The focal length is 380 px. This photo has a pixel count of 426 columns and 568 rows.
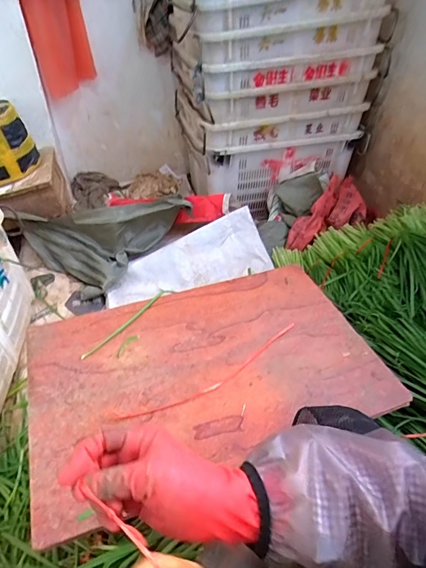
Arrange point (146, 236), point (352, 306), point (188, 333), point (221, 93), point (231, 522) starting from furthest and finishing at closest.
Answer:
point (146, 236) > point (221, 93) > point (352, 306) > point (188, 333) > point (231, 522)

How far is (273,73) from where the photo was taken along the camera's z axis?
1451 millimetres

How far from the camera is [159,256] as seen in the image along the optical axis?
1384 mm

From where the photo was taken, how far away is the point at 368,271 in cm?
122.6

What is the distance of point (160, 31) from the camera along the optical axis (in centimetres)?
165.9

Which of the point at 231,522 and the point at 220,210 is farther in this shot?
the point at 220,210

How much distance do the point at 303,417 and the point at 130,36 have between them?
172.7 cm

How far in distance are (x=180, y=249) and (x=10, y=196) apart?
649 mm

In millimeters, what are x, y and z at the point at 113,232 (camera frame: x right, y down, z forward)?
(-375, -192, 1424)

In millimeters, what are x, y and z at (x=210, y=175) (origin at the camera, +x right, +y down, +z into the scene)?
(-9, -454, 1585)

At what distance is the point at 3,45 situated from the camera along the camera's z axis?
1.40 metres

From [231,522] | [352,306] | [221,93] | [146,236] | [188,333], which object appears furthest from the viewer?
[146,236]

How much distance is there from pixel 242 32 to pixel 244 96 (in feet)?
0.67

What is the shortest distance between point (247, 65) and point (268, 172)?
1.407ft

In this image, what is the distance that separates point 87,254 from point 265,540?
1237 millimetres

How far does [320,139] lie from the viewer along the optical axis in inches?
64.22

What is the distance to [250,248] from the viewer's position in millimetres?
1390

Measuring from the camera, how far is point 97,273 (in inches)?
52.49

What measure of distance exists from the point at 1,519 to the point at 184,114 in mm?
1613

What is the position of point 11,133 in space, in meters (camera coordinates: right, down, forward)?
(-0.725, -0.541, 1.360)

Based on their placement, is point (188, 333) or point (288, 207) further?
point (288, 207)

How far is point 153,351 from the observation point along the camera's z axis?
0.70m

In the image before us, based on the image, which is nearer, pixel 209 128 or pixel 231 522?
pixel 231 522
